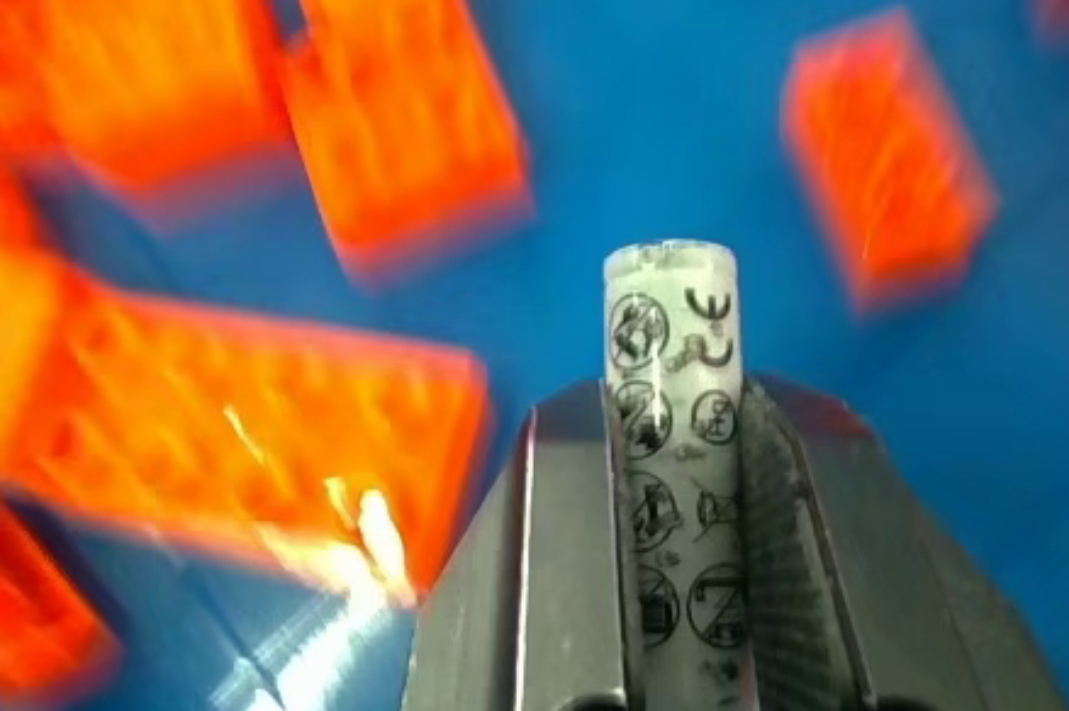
Prompt: I'd like to know the width of the orange brick at <872, 130>.
(A) 0.3 inches
(B) 0.5 inches
(C) 0.9 inches
(D) 1.5 inches
Response: C

Prompt: Camera distance of the orange brick at <872, 130>?
(A) 3.5 inches
(B) 5.3 inches
Response: B

